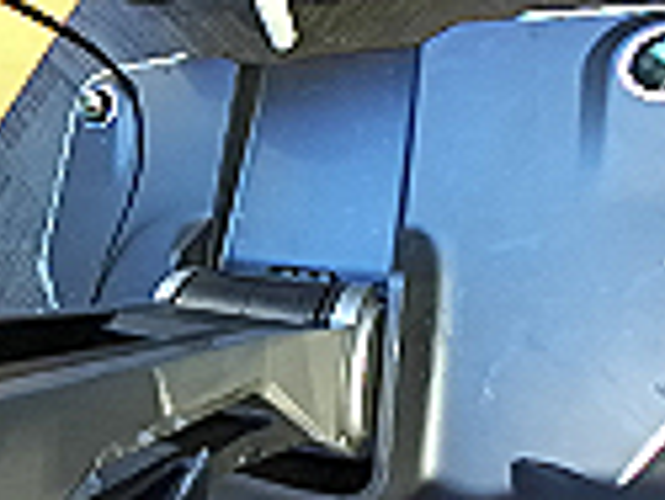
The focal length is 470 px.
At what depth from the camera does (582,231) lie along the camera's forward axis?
0.373 m

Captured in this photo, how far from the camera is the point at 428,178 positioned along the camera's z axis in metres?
0.413

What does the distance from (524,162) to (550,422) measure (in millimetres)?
201

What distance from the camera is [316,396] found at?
29.3 cm

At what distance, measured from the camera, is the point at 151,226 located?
0.494 metres

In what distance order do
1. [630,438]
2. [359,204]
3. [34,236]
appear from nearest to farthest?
[630,438] < [359,204] < [34,236]

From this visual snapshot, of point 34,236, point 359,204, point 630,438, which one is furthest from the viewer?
point 34,236

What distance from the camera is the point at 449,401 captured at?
37.9 centimetres

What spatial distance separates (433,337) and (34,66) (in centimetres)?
105.2

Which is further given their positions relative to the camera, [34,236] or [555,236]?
[34,236]

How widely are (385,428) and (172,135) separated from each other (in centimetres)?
37.3

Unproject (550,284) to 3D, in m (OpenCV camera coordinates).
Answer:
(0.164, 0.027, 0.374)

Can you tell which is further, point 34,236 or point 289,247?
point 34,236

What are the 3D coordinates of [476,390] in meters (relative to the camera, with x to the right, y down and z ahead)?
(0.111, 0.110, 0.376)

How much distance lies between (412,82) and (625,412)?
13.02 inches

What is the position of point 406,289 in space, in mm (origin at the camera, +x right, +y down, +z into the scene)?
(61, 34, 400)

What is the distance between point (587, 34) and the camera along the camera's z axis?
0.394m

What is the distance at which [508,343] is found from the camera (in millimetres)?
375

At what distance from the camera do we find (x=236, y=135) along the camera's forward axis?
0.497 m

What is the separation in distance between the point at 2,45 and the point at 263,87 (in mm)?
887

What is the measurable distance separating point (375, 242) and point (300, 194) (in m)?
0.094

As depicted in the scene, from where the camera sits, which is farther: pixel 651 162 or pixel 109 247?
pixel 109 247

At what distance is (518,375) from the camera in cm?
37.0
